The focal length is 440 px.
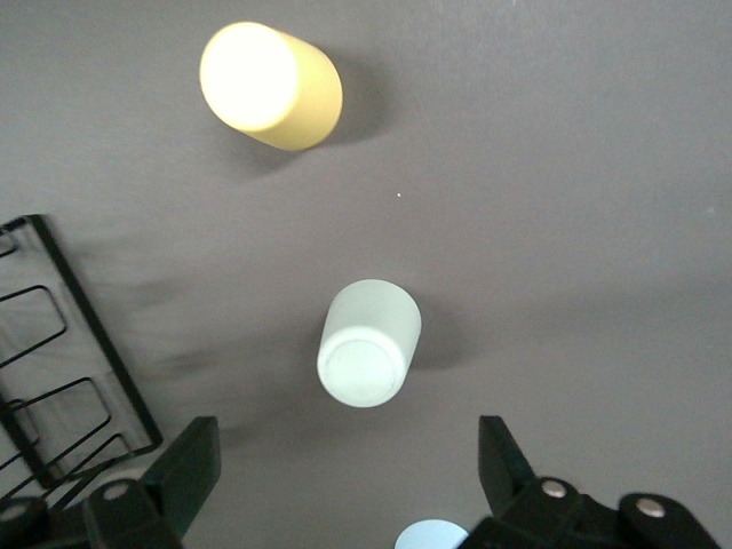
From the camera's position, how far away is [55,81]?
0.333 metres

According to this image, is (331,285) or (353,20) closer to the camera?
(353,20)

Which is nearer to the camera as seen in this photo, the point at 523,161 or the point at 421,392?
the point at 523,161

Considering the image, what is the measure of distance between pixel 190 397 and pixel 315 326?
13.5 centimetres

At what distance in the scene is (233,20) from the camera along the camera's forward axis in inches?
12.30

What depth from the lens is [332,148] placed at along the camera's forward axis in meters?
0.328

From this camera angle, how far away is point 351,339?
27.0 centimetres

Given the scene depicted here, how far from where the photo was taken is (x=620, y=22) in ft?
0.959

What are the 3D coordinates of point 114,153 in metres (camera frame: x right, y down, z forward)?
(-0.198, -0.096, 0.343)

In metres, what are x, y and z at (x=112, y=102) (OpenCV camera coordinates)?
(-0.195, -0.132, 0.333)

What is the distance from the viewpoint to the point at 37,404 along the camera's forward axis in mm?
404

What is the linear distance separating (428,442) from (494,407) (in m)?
0.065

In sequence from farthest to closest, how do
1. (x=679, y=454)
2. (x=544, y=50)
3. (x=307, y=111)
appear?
(x=679, y=454) → (x=544, y=50) → (x=307, y=111)

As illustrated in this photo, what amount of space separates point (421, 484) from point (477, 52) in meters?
0.354

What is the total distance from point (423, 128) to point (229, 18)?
15.9cm

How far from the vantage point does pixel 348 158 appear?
1.081 ft

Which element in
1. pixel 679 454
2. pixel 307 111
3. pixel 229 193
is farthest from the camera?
pixel 679 454

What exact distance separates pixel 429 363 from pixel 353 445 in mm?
103

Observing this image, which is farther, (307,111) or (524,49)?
(524,49)

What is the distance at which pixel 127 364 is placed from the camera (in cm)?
38.8

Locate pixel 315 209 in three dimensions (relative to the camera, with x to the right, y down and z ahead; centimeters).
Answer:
(-4.1, -5.1, 34.1)

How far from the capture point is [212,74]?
243mm

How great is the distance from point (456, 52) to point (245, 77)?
0.151 metres
